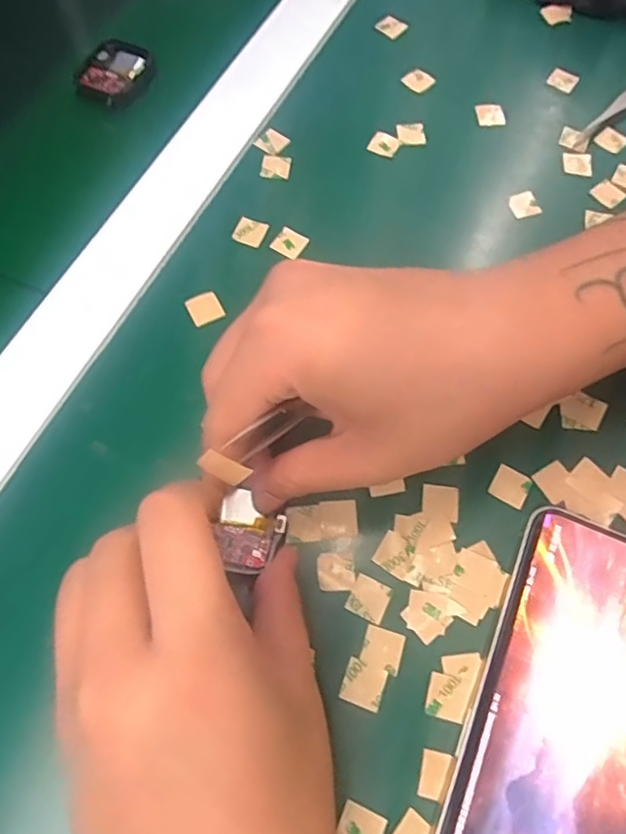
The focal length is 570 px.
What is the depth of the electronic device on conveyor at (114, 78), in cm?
34.0
